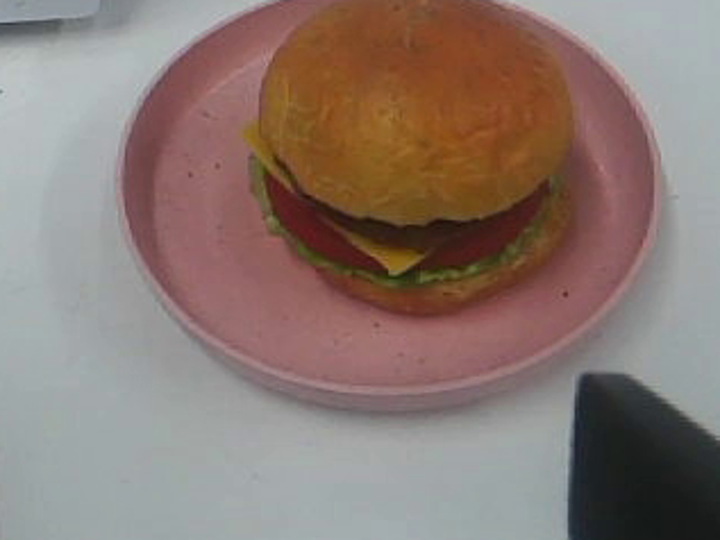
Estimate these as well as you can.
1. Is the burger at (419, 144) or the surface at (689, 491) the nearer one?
surface at (689, 491)
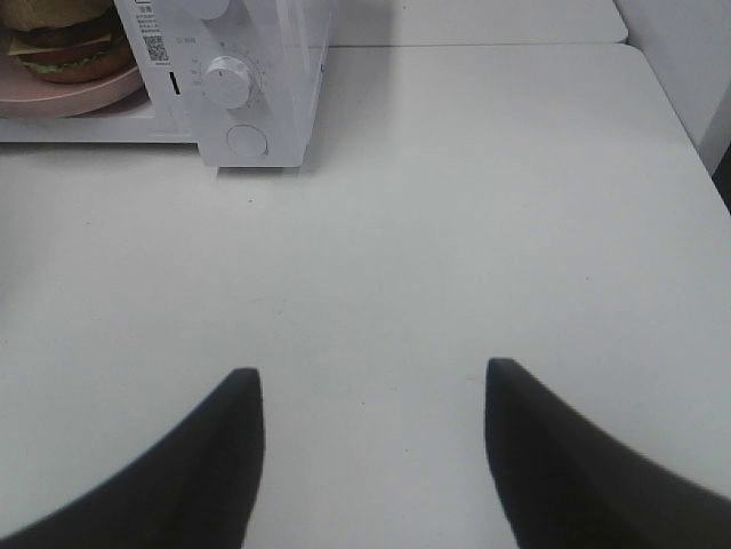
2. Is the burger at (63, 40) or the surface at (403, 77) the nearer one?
burger at (63, 40)
